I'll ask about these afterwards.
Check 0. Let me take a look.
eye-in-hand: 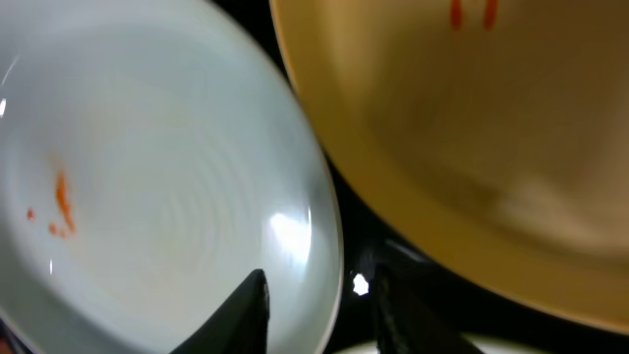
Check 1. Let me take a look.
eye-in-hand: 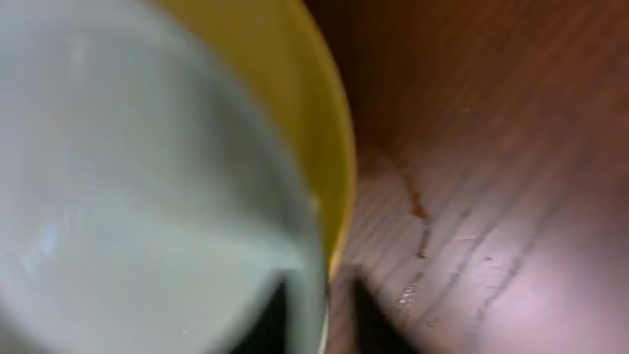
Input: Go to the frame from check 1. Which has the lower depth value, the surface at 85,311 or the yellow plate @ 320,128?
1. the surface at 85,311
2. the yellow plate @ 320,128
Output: 2.
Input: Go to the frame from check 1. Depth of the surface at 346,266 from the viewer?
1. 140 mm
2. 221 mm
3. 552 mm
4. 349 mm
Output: 1.
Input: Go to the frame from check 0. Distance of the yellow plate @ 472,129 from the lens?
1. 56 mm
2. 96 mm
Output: 2.
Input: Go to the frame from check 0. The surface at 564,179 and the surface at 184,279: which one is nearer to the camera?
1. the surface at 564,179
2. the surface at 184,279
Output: 1.
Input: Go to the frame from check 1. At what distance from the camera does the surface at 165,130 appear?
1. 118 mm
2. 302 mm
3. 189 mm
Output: 1.
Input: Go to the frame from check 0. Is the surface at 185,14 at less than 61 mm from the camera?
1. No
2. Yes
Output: 1.
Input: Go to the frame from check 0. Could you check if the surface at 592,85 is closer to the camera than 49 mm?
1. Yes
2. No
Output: 2.
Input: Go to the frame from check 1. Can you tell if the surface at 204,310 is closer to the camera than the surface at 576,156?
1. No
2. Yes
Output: 1.
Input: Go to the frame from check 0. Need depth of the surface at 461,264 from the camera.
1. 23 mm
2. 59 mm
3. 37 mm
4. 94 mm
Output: 4.
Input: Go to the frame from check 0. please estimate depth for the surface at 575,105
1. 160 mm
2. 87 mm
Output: 2.
